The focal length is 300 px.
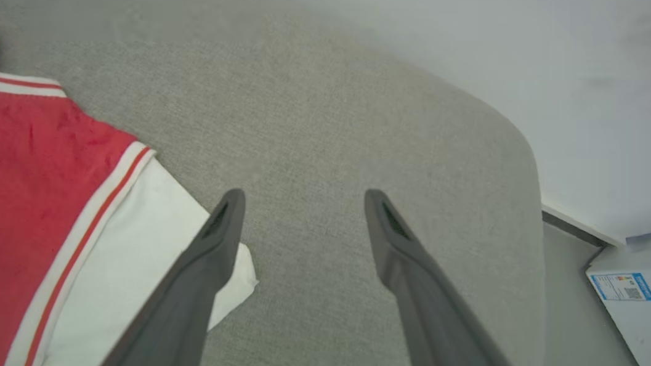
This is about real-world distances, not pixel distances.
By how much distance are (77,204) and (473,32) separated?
0.533 metres

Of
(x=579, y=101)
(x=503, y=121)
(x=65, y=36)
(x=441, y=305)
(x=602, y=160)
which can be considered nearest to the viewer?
(x=441, y=305)

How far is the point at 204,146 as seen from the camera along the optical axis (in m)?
0.232

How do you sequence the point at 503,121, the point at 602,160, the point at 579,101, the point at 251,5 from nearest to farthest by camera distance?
the point at 251,5 < the point at 503,121 < the point at 579,101 < the point at 602,160

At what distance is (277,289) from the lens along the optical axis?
218 millimetres

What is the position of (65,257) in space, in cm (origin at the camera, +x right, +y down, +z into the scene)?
(-16.6, 4.8, 17.4)

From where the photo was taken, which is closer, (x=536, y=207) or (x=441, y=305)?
(x=441, y=305)

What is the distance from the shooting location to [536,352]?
28.3 centimetres

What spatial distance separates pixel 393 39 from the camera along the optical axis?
1.650 feet

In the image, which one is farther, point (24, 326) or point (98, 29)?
point (98, 29)

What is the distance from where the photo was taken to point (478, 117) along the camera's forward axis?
1.252 ft

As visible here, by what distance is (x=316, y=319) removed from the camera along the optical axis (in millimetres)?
222

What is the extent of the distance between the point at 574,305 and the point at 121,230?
0.948m

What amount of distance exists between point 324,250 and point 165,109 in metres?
0.171

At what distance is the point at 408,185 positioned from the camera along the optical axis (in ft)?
0.960

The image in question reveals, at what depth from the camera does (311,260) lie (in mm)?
234

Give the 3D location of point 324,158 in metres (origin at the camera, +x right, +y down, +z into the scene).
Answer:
(-0.001, -0.022, 0.269)

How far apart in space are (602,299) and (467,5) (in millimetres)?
778

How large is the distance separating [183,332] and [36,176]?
0.201 metres

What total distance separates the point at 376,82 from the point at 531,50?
297mm

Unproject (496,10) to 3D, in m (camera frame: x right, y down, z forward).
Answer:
(0.238, -0.240, 0.427)

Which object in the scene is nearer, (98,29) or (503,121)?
(98,29)

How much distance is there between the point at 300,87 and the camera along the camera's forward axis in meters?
0.290
